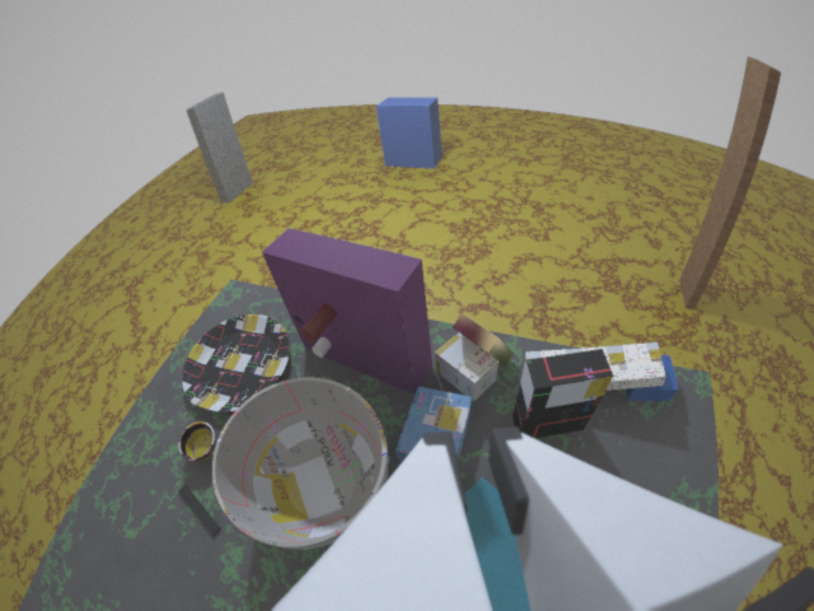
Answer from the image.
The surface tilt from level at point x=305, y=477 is 0 degrees.
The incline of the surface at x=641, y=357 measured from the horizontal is 12 degrees.
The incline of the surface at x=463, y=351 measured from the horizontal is 0 degrees.
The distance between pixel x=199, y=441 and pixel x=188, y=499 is 9 centimetres.
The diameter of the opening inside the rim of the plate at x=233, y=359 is 18 centimetres.
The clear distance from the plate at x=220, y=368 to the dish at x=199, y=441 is 2 centimetres.
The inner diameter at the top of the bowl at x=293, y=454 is 17 centimetres.
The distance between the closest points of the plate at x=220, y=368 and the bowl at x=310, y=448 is 8 centimetres.
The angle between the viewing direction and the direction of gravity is 45 degrees.
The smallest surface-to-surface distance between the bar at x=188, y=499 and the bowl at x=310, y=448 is 7 centimetres.
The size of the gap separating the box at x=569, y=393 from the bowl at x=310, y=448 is 14 centimetres.
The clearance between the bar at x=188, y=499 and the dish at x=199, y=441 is 3 centimetres.
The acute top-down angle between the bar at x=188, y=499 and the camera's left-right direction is 37 degrees.
